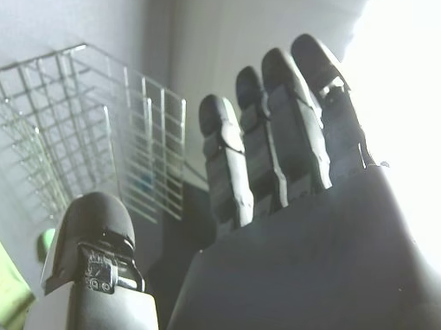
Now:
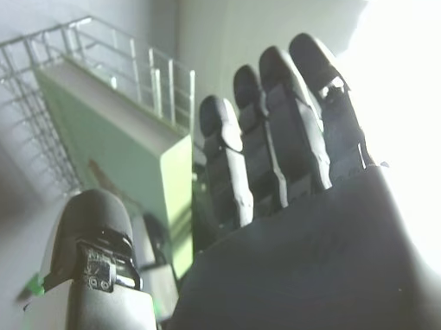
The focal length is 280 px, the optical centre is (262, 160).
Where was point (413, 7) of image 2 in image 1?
[397, 40]
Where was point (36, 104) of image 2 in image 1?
[26, 128]
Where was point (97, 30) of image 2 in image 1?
[91, 57]
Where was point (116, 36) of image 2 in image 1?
[109, 64]
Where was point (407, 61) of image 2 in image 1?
[393, 90]
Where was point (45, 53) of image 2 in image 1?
[38, 79]
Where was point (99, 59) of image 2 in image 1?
[92, 84]
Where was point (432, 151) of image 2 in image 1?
[419, 176]
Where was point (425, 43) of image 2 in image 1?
[409, 74]
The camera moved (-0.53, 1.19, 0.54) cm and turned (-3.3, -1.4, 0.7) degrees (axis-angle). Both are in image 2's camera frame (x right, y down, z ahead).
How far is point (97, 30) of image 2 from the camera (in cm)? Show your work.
Same point in image 1: (91, 57)
Lens distortion: small
Corrected for the turn = (91, 57) rotated by (3.3, 1.4, -0.7) degrees = (95, 42)
Disparity in y = 42 - 30 = 12 px
Pixels from centre = 42 - 160 = -118 px
Depth = (focal length * move down - pixels from centre * move ahead) / disparity = (280 * 1.19 - (-118) * 0.54) / 12 = (333.2 - (-63.72)) / 12 = 396.92 / 12 = 33.1 cm
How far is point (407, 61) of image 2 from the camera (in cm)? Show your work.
Same point in image 1: (393, 90)
Lens distortion: small
Corrected for the turn = (393, 90) rotated by (3.3, 1.4, -0.7) degrees = (403, 70)
Disparity in y = 70 - 61 = 9 px, too small to triangulate
Depth: about 41.2 cm
